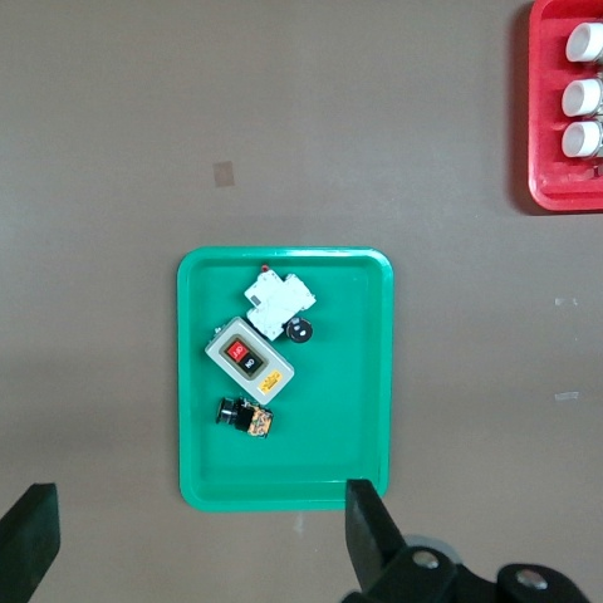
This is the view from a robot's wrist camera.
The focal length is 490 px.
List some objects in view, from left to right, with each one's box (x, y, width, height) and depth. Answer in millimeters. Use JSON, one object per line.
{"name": "green tray", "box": [177, 247, 216, 264], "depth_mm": 631}
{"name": "white circuit breaker", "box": [205, 317, 89, 88], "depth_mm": 567}
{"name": "white circuit breaker", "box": [245, 269, 70, 71], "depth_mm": 583}
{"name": "black round knob", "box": [284, 317, 29, 26], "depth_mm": 575}
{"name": "metal valve white cap", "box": [562, 121, 41, 36], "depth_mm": 582}
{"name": "metal valve white cap", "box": [562, 79, 41, 38], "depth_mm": 581}

